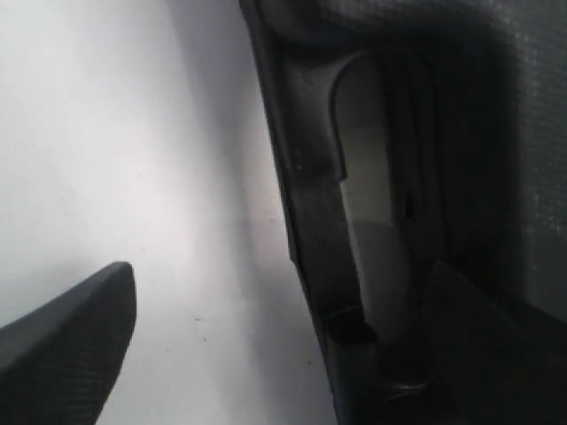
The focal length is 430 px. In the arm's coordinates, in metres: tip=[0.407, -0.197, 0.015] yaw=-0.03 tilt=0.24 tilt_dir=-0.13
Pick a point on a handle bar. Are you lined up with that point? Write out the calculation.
Handle bar: pixel (310, 213)
Going straight down, the gripper lands at: (262, 247)
Gap right in the picture ≈ 0.006 m
Gap up in the picture ≈ 0.027 m
Picture right, in the arm's axes = (cos(yaw), sin(yaw)) = (cos(-0.03), sin(-0.03)) = (1.000, -0.030)
Picture up, in the arm's axes = (-sin(yaw), cos(yaw)) = (0.030, 1.000)
Move = gap right × picture right + gap up × picture up = 0.006 × (1.000, -0.030) + 0.027 × (0.030, 1.000) = (0.007, 0.027) m
Goal = tip + move = (0.407, -0.197) + (0.007, 0.027) = (0.414, -0.170) m
Distance to move = √(0.007² + 0.027²) = 0.028 m
Lined up (within 0.02 m)? 0.028 ≥ 0.02, so no
